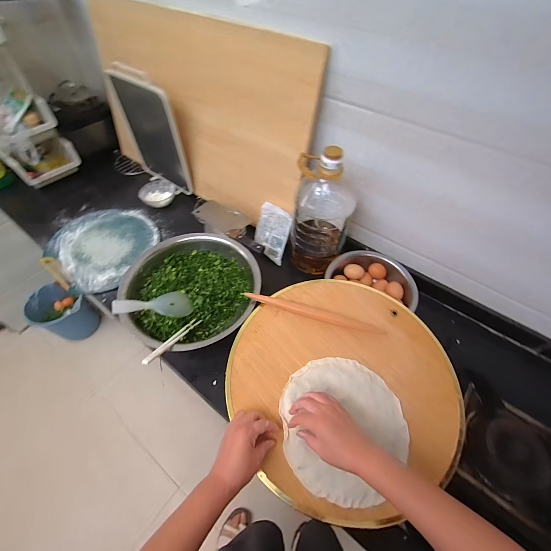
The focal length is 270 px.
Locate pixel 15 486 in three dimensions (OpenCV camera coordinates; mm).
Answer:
(-1110, 902, 1167)

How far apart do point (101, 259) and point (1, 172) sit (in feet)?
2.064

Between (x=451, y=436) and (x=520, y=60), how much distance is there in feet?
2.091

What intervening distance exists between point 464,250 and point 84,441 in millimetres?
1743

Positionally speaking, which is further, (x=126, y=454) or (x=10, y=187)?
(x=126, y=454)

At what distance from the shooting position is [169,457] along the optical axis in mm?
1248

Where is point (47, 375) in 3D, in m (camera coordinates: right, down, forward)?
(-1.215, 0.533, 1.462)

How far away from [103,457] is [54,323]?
70.4 centimetres

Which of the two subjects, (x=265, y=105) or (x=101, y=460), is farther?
(x=101, y=460)

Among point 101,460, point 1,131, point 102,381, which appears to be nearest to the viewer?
point 1,131

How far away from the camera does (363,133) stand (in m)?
0.652

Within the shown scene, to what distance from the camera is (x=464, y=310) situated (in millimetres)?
758

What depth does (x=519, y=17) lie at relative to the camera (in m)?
0.408

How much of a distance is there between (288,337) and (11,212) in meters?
1.221

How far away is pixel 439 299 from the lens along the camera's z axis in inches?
30.57

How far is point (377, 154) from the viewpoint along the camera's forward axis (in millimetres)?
664

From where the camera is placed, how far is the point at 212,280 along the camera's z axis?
0.747m

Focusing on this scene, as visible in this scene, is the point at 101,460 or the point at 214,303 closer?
the point at 214,303

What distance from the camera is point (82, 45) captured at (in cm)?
103.8

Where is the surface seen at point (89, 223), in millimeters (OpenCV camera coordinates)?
(-645, -179, 947)

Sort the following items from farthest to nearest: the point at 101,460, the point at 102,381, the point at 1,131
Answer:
the point at 102,381 → the point at 101,460 → the point at 1,131

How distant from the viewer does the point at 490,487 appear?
0.528m

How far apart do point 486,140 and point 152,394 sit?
1592 mm
